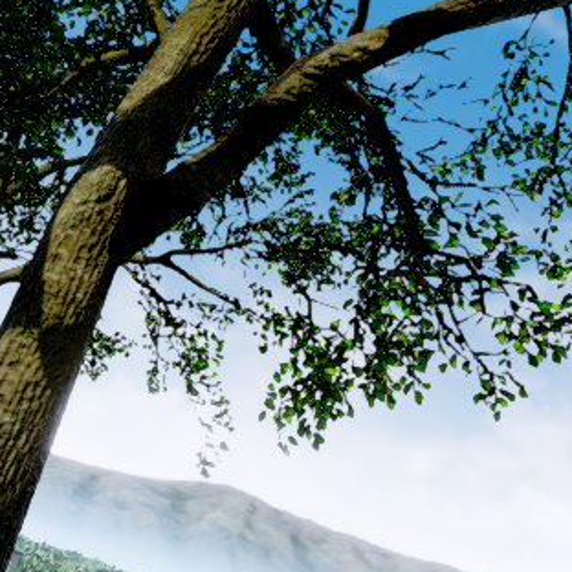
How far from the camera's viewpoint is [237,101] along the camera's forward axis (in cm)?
1402

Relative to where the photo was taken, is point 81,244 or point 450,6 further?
point 450,6

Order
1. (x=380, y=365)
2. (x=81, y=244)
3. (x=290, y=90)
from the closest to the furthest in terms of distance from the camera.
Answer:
(x=81, y=244) → (x=290, y=90) → (x=380, y=365)

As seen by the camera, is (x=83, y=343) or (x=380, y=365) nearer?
(x=83, y=343)

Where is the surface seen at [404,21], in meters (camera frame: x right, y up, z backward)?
(1.14, 2.65, -5.90)

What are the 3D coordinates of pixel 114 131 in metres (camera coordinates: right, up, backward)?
(-1.63, 1.47, -5.35)

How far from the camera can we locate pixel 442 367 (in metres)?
10.1

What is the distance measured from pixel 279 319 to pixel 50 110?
13.2m

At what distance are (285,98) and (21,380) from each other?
357 cm

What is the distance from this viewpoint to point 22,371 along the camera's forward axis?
14.8ft

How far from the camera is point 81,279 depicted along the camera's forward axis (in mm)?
4847

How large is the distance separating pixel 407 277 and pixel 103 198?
5375mm

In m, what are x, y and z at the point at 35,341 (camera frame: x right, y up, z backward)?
(-2.05, -0.45, -4.61)

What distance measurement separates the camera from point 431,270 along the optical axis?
10546 millimetres

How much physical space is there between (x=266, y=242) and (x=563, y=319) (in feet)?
52.8

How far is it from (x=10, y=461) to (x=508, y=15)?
618 centimetres

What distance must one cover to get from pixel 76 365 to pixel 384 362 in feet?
19.9

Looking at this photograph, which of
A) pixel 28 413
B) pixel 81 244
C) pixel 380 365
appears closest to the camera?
pixel 28 413

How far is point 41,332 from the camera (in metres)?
4.63

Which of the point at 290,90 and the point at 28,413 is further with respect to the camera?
the point at 290,90

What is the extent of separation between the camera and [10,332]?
4.60 metres

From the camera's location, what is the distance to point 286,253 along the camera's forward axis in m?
25.9

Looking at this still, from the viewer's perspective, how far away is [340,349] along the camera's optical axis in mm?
10768
